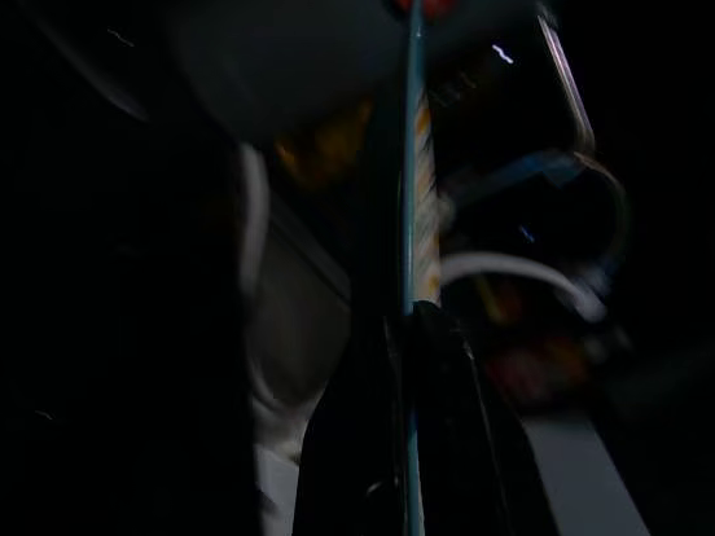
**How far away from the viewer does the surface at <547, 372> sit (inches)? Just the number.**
31.9

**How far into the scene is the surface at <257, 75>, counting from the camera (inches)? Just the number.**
13.6

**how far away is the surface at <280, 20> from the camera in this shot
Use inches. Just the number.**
12.8

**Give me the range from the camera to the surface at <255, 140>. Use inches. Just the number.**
15.8

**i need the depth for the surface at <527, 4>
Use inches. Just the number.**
13.4

